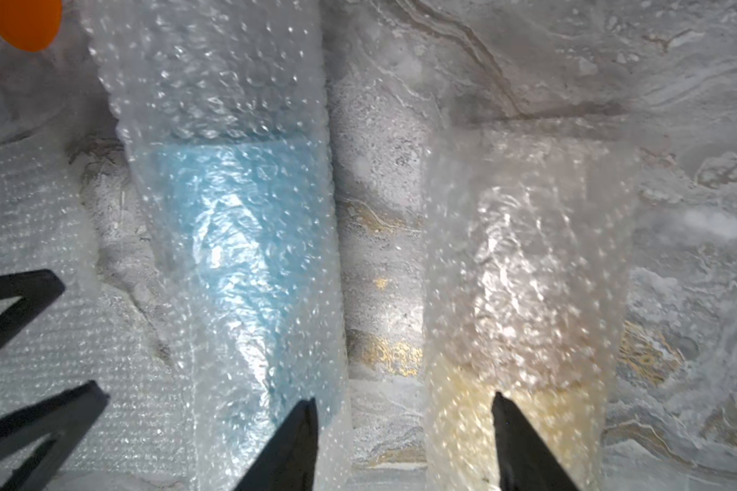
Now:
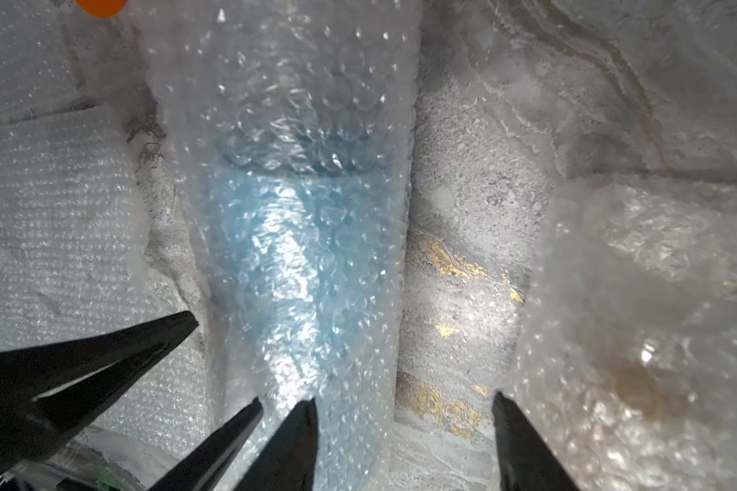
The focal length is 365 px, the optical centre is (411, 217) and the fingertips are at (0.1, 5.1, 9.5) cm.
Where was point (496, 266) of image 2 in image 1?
[412, 216]
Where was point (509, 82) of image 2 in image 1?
[397, 63]
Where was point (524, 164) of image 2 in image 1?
[419, 128]
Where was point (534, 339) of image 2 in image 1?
[436, 256]
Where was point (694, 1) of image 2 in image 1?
out of view
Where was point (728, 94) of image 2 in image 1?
[548, 52]
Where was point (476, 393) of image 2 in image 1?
[414, 332]
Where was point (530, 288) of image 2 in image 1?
[429, 219]
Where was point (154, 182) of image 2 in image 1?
[99, 199]
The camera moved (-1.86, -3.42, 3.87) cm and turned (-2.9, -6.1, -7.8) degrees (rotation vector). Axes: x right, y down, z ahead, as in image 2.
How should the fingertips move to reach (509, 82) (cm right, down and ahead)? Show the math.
Same point in image 1: (397, 63)
Lens distortion: small
Without the rotation = (397, 63) rotated by (2.9, 6.1, 7.8) degrees = (459, 42)
Disparity in x = 459 - 509 = -50 px
Pixels from centre = 459 - 411 = 48 px
Depth = (focal length * move right - pixels from centre * move ahead) / disparity = (365 * (-1.86) - 48 * 3.87) / (-50) = (-678.9 - 185.76) / (-50) = -864.66 / (-50) = 17.3 cm
Right of the camera ~ 4.7 cm
Down from the camera ~ -6.0 cm
From the fingertips = (right, down, depth) - fingertips = (4.7, -6.0, 17.3) - (0.1, 5.1, 9.5) = (4.6, -11.1, 7.8) cm
Between the fingers? no
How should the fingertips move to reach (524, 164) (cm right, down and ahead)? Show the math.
Same point in image 1: (419, 128)
Lens distortion: small, but non-square pixels can throw off triangulation
Estimated depth ~ 17.2 cm
Right of the camera ~ 5.4 cm
Down from the camera ~ -2.3 cm
From the fingertips = (right, down, depth) - fingertips = (5.4, -2.3, 17.2) - (0.1, 5.1, 9.5) = (5.3, -7.4, 7.7) cm
Between the fingers? no
